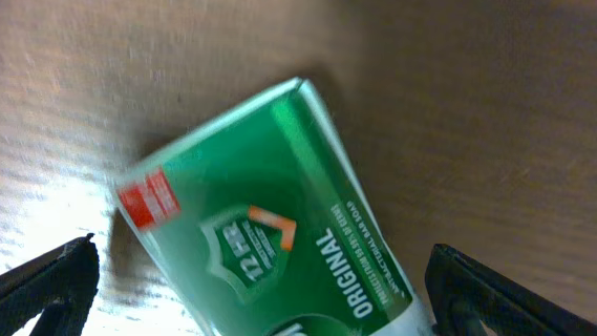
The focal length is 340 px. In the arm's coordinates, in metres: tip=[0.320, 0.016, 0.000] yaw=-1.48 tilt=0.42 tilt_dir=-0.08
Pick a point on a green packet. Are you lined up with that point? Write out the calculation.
Green packet: at (243, 205)
Spot straight below the gripper: (257, 270)
Gap right in the image ≈ -0.004 m
Gap up in the image ≈ 0.021 m
Image right, in the arm's axes = (cos(yaw), sin(yaw)) = (cos(-1.48), sin(-1.48)) = (0.091, -0.996)
Image up, in the arm's axes = (-sin(yaw), cos(yaw)) = (0.996, 0.091)
Move = gap right × image right + gap up × image up = -0.004 × (0.091, -0.996) + 0.021 × (0.996, 0.091) = (0.021, 0.006) m
Target = tip + move = (0.320, 0.016) + (0.021, 0.006) = (0.341, 0.022) m
Length of the move = √(0.021² + 0.006²) = 0.022 m
Lined up (within 0.02 m)? 0.022 ≥ 0.02, so no
